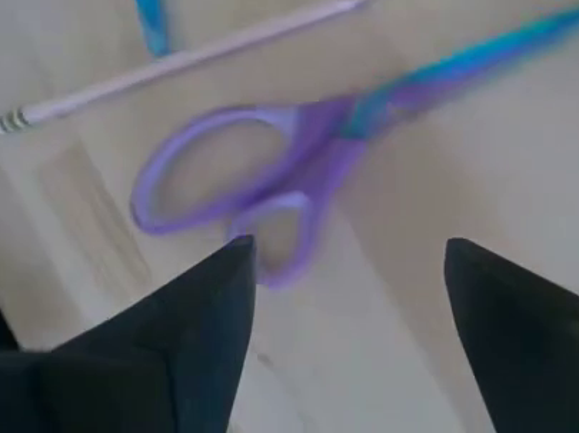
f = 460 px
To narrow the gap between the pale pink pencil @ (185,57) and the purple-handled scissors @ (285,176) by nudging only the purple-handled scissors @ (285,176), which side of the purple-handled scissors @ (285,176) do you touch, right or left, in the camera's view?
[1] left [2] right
2
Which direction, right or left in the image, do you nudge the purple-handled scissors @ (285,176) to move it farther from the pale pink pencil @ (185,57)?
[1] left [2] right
2
